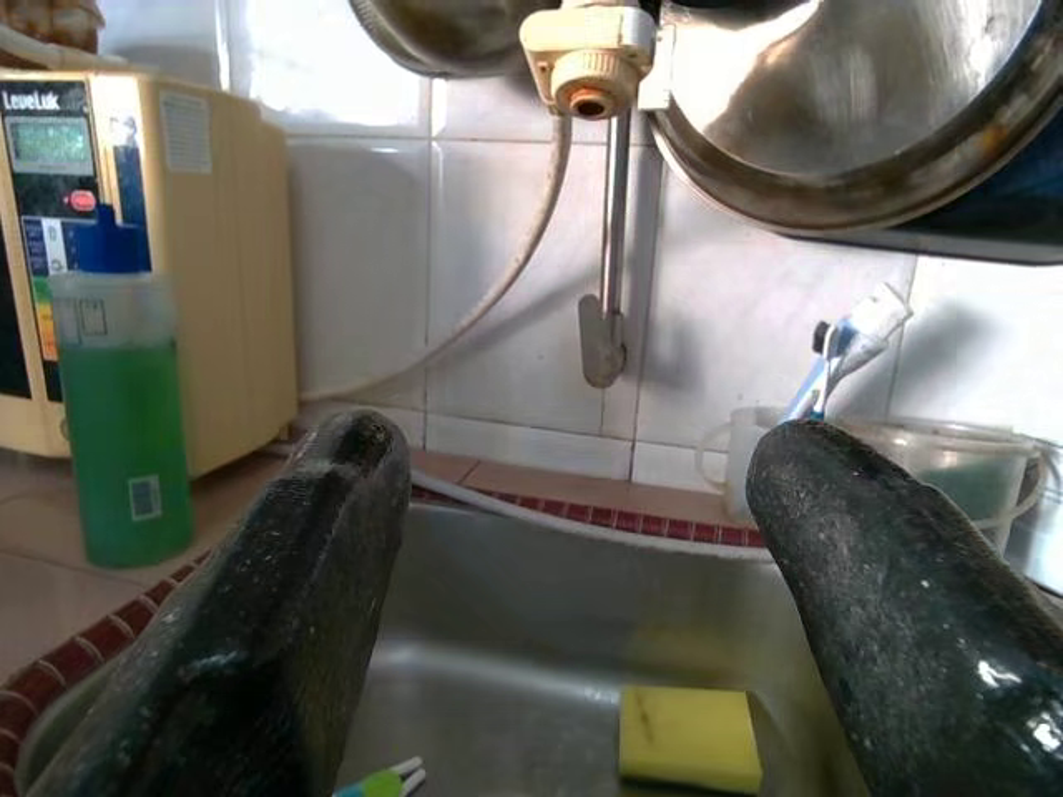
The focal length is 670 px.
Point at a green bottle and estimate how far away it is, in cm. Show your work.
Position in the image: (117, 399)
Edges: (100, 205), (144, 564)
Size in pixels = √((144 − 100)² + (564 − 205)²) = 362 px
Physical size ≈ 21.0 cm
Distance from the camera = focal length × physical size ÷ size in pixels = 670 × 21.0 ÷ 362 = 38.9 cm
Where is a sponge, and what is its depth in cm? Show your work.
Position in the image: (688, 741)
Edges: (617, 735), (757, 744)
Size in pixels = √((757 − 617)² + (744 − 735)²) = 140 px
Physical size ≈ 9.6 cm
Distance from the camera = focal length × physical size ÷ size in pixels = 670 × 9.6 ÷ 140 = 45.9 cm
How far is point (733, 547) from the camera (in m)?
0.472
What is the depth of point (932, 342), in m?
0.498
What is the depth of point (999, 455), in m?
0.409
